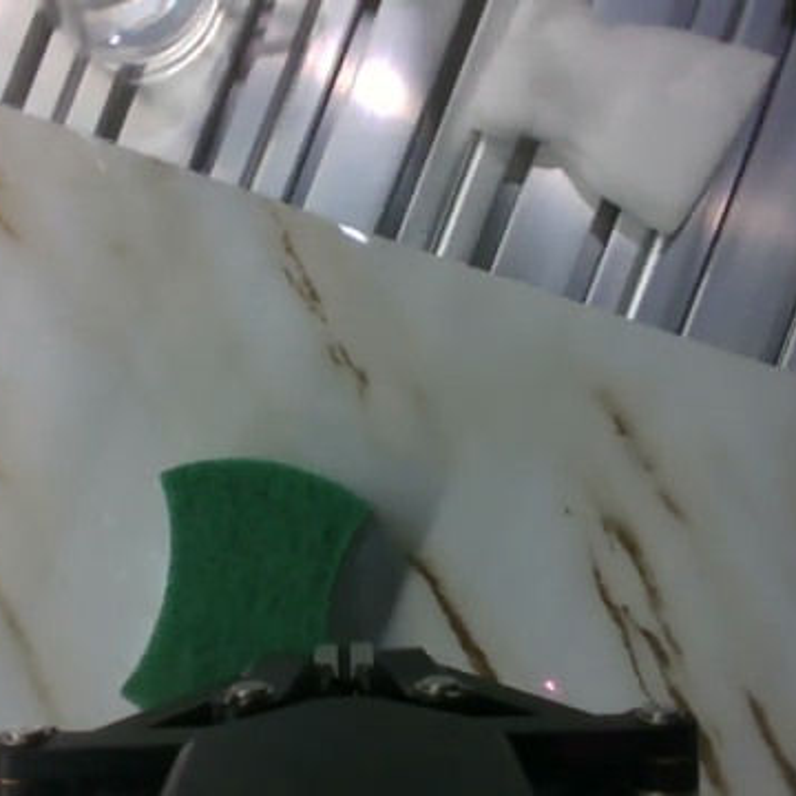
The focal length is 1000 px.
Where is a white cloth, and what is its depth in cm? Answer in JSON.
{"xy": [633, 96], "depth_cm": 37.2}
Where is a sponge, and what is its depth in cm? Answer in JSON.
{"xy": [264, 520], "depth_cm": 36.5}
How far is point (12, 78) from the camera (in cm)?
40.4
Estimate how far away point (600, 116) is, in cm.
37.3
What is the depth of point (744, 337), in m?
0.39
